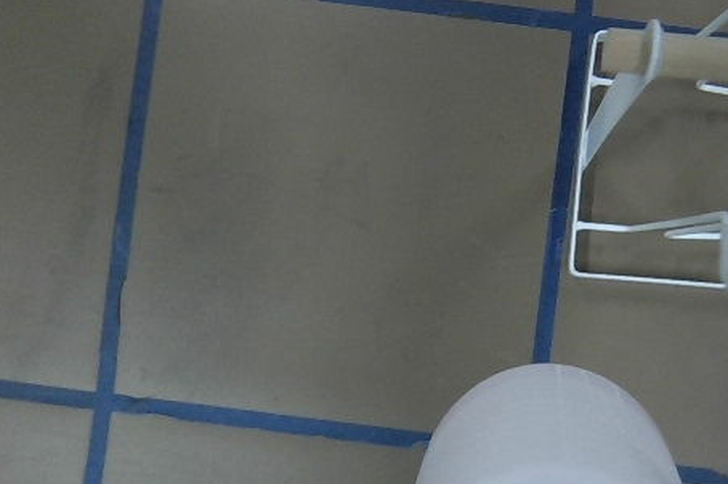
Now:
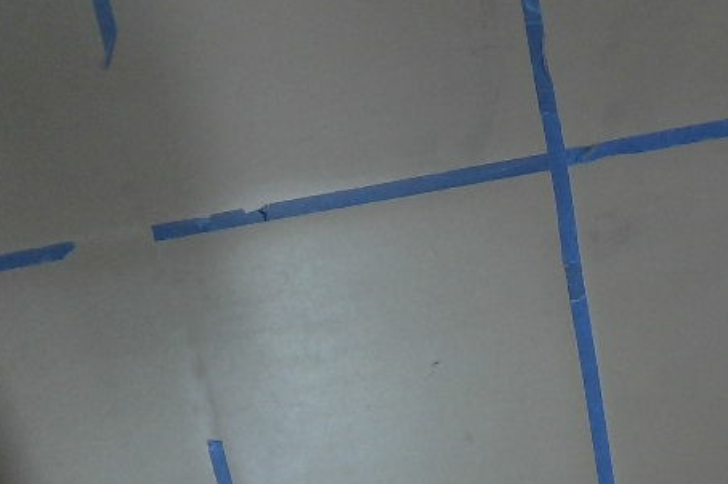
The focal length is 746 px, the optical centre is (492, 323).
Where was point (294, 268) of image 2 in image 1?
out of view
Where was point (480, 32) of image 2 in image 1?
[65, 257]
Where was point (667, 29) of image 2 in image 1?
[245, 312]
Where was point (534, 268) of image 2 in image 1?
out of view
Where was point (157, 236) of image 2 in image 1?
out of view
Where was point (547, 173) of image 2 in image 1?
[91, 412]
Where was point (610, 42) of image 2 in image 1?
[187, 306]
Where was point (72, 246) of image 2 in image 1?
out of view
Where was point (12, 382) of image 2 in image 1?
out of view
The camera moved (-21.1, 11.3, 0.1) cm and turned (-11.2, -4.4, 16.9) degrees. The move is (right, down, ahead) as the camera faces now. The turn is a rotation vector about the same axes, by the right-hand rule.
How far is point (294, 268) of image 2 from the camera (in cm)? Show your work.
In image 1: out of view, so can't triangulate
Estimated depth ≈ 45.8 cm
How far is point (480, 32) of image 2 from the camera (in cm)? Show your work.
In image 1: (65, 257)
Lens distortion: small
With the camera's turn undone = (65, 257) rotated by (11.2, 4.4, -16.9) degrees = (108, 232)
Parallax in x = 108 - 480 = -372 px
Pixels from centre = 108 - 492 = -384 px
Depth = (focal length × move right - pixels from centre × move ahead) / parallax = (746 × (-21.1) - (-384) × 0.1) / (-372) = (-15740.6 - (-38.4)) / (-372) = -15702.2 / (-372) = 42.2 cm
